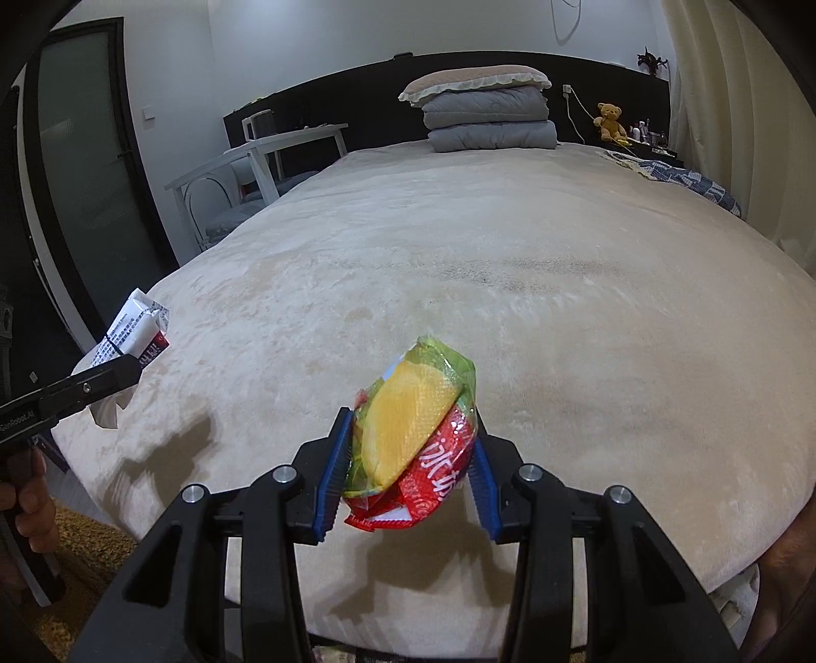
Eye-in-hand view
Hey, how wide's the snack wrapper at (421, 417)? Report lengths in m.
=> That'd be about 0.036 m.
How far is the snack wrapper at (421, 417) from where the picture was taken? Report lengths in m.
=> The depth is 0.086 m.
